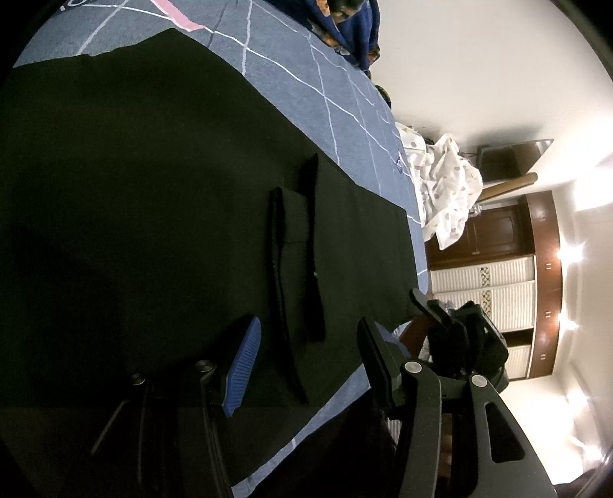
Prompt: How far is the crumpled white spotted cloth at (448,191) from where the picture was taken? A rough figure will do.
Response: Roughly 91 cm

Prompt: Which one is more in the foreground, the point at (403,156) or the blue bedsheet at (337,100)?
Response: The blue bedsheet at (337,100)

Prompt: What's the camera's distance to the point at (317,421)? A rough figure will do.
Response: Roughly 15 cm

Prompt: Find out if the point at (243,416) is farther than 8 cm from the camera
Response: Yes

Prompt: Would you say the point at (367,298) or the point at (288,453) is farther from the camera?
Response: The point at (367,298)

Prompt: How far is the point at (505,212) from where the picture was taken? A rough figure will do.
Response: Roughly 299 cm

